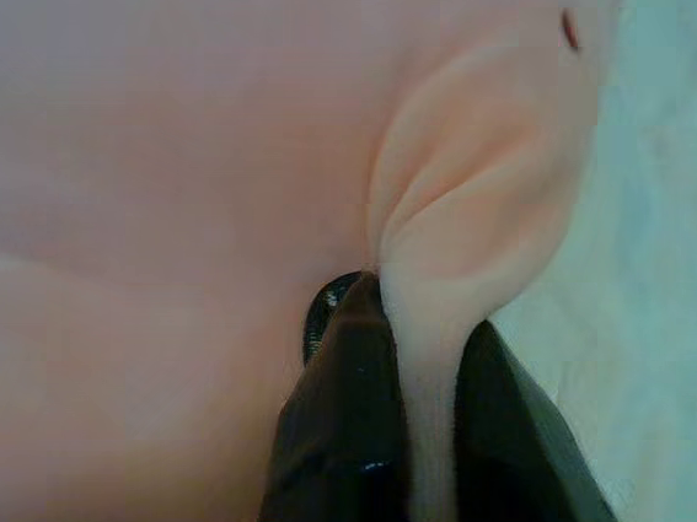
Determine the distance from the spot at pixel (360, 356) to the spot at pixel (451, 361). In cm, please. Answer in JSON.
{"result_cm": 1.3}
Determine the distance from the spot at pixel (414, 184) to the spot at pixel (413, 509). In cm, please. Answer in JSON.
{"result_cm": 5.5}
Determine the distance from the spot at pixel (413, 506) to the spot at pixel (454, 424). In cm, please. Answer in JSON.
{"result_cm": 1.1}
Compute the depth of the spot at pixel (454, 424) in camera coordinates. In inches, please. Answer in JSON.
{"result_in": 2.5}
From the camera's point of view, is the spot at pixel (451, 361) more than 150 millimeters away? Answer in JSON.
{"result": false}
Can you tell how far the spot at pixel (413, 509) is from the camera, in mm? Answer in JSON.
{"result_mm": 60}
